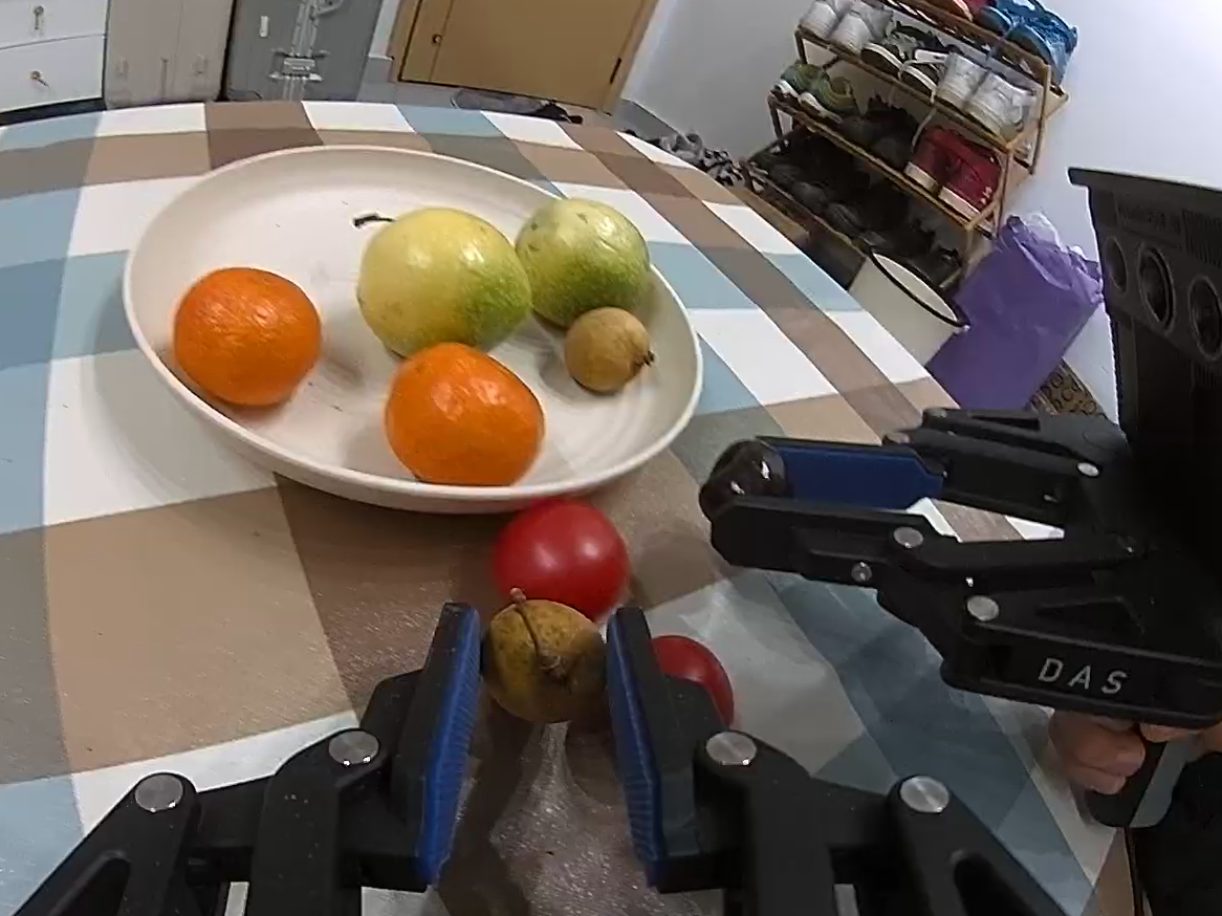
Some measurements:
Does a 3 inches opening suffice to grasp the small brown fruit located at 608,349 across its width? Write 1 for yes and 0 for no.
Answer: 1
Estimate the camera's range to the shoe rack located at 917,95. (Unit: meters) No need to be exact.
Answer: about 1.11 meters
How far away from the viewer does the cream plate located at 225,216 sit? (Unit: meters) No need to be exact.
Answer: about 0.21 meters
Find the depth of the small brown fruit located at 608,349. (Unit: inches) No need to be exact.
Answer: about 8 inches
